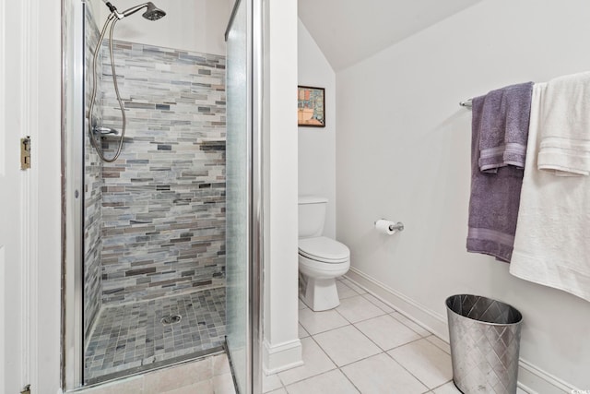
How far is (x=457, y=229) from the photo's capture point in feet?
5.32

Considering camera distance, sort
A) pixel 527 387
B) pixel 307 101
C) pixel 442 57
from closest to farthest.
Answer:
pixel 527 387 → pixel 442 57 → pixel 307 101

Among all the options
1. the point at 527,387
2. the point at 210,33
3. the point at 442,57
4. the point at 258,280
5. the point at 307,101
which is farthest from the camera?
the point at 307,101

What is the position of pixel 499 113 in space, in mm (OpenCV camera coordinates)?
(939, -386, 1295)

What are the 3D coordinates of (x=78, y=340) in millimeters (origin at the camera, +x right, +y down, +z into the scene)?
(-927, 617, 1207)

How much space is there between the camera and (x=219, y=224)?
224 centimetres

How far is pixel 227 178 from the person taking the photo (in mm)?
1615

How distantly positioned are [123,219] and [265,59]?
57.6 inches

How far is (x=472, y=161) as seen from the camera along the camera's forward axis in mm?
1418

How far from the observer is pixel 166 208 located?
208cm

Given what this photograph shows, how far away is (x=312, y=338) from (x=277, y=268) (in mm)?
612

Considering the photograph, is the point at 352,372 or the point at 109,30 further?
the point at 109,30

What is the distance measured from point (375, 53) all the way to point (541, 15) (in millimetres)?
1094

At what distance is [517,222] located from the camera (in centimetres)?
120

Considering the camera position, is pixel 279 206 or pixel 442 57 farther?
pixel 442 57

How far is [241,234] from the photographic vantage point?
1.15 meters

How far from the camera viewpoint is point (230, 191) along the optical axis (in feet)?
4.95

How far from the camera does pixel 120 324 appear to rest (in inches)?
67.2

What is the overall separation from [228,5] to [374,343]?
255cm

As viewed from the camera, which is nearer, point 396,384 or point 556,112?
point 556,112

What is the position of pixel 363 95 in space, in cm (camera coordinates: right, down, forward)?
(57, -85, 235)

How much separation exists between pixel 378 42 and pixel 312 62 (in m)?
0.70

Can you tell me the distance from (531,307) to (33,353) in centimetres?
199
